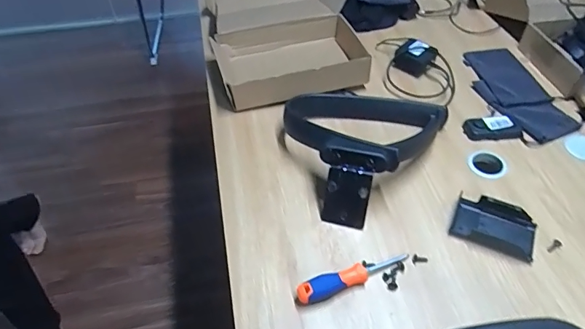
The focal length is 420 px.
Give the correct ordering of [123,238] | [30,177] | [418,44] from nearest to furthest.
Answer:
[418,44]
[123,238]
[30,177]

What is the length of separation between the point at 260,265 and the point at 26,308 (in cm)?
91.3

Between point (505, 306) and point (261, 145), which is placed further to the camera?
point (261, 145)

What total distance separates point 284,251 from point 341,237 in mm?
100

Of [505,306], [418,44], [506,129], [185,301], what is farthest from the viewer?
[185,301]

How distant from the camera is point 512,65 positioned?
1024mm

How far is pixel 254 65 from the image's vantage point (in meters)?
1.09

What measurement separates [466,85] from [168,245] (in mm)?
1169

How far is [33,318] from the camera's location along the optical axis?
1218 mm

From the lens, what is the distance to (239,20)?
3.978ft

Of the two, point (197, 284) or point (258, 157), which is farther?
point (197, 284)

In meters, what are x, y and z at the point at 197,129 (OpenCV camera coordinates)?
(-0.465, -0.169, 2.061)

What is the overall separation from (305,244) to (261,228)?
0.08 meters

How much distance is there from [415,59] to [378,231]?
1.554 ft

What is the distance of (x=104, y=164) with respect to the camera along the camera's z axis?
198.1 cm

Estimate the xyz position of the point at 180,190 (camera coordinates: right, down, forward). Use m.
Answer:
(-0.474, 0.110, 1.786)

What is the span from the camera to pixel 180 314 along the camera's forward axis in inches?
55.72

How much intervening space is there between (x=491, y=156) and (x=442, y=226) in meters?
0.21

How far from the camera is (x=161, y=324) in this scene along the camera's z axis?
140.0 centimetres

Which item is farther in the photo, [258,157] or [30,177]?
[30,177]

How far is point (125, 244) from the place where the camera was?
160.0 centimetres

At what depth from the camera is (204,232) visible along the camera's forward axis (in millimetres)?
1567

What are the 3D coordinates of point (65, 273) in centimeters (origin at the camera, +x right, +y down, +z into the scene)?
(-83.1, 39.7, 153.9)
